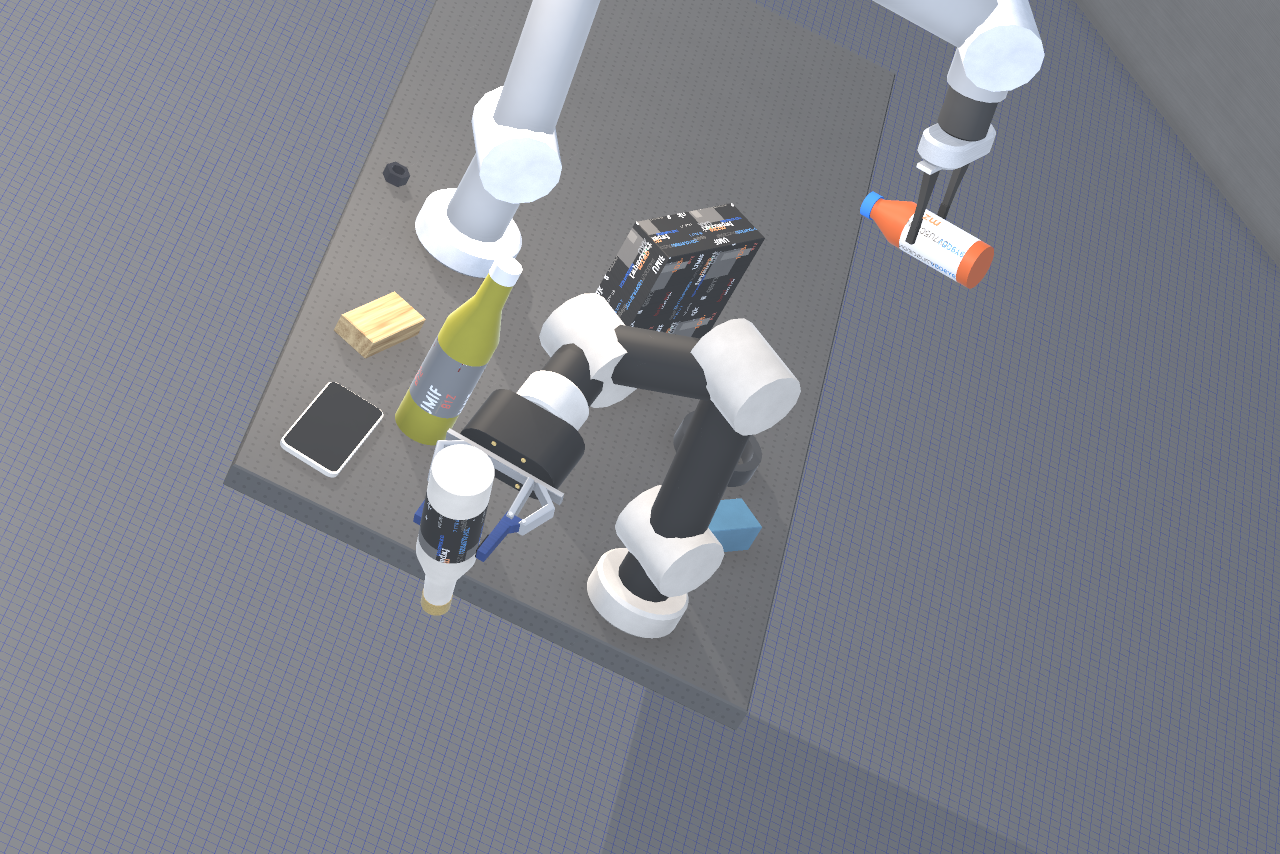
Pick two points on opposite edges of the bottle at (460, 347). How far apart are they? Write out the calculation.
Real size ~ 5.9 cm
Endpoints: (437, 335), (487, 362)
Size in the image = sqrt((487 - 437)**2 + (362 - 335)**2) = 57 px
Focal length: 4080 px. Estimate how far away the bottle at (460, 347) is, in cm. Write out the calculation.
Depth = focal length * real size / size in the image = 4080 * 5.9 / 57 = 422.3 cm
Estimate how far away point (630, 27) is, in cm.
512.7
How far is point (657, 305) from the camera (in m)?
4.431
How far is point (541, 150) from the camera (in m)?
4.470
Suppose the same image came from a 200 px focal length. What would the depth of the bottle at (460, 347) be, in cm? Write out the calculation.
Depth = focal length * real size / size in the image = 200 * 5.9 / 57 = 20.7 cm
